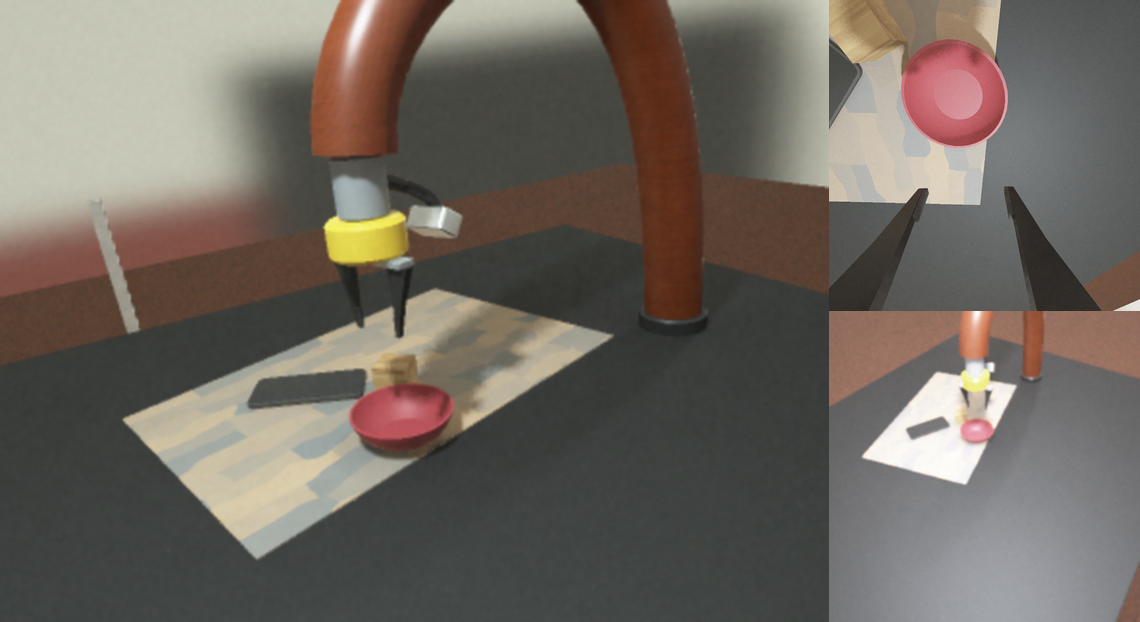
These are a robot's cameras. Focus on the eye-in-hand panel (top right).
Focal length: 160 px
<question>you need to point at the cube - up or down in your camera picture?</question>
<answer>up</answer>
<question>What's the horizontal offset of the cube from the tool tip in this view? Use cm.</question>
<answer>8.6 cm left</answer>
<question>How far away from the viewer does the cube sit? Use cm.</question>
<answer>approximately 13.7 cm</answer>
